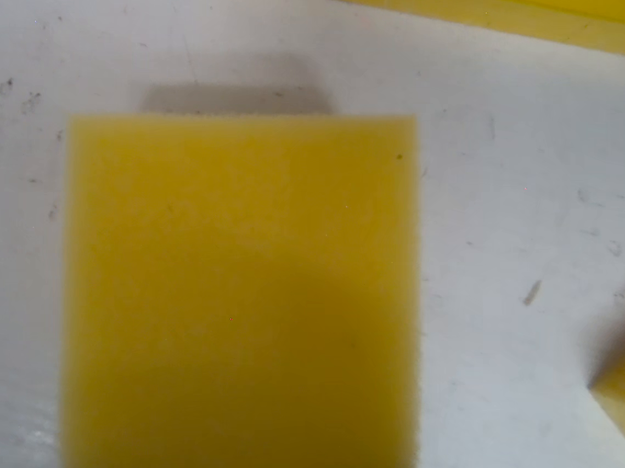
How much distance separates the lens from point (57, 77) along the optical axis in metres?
0.09

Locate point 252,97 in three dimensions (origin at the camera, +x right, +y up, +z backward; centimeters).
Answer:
(-1.7, 3.6, -10.3)

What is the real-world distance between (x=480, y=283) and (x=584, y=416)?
0.05 meters

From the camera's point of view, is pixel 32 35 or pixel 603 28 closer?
pixel 32 35

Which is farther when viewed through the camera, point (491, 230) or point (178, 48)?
point (491, 230)

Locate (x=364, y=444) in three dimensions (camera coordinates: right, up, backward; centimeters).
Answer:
(0.9, -3.8, -7.5)

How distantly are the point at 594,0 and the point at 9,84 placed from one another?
0.530 ft

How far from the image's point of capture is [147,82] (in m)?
0.10

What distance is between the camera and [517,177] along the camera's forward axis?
0.409ft

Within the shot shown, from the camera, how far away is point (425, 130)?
11.7cm

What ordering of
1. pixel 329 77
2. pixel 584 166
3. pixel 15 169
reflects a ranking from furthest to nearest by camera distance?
pixel 584 166, pixel 329 77, pixel 15 169

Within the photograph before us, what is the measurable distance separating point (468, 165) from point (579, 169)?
0.113 feet

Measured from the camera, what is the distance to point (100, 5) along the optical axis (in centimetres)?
9.2

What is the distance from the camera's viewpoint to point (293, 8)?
0.11m

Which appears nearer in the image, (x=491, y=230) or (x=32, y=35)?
(x=32, y=35)

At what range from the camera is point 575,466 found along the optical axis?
12.8 cm

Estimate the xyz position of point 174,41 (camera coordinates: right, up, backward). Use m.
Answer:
(-0.039, 0.050, -0.097)

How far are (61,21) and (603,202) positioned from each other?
0.17 m

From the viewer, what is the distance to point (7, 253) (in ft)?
0.28

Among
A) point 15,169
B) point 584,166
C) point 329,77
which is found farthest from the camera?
point 584,166

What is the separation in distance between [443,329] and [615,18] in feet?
0.30

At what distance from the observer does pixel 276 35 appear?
0.347ft

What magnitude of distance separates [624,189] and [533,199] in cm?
2.9
